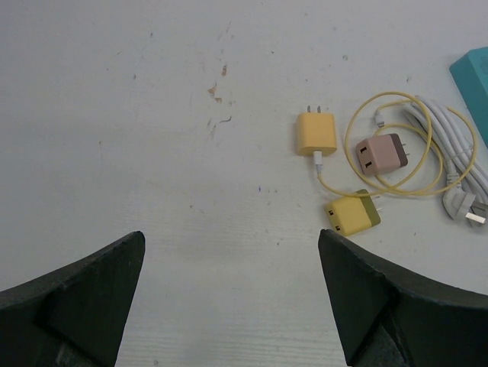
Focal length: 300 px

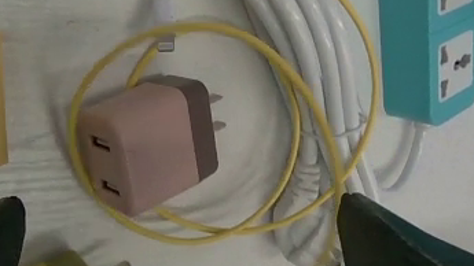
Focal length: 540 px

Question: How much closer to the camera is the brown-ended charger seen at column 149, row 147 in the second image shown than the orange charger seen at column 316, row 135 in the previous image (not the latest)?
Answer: 13.9 cm

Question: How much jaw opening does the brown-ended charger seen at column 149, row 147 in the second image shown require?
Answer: 5.1 cm

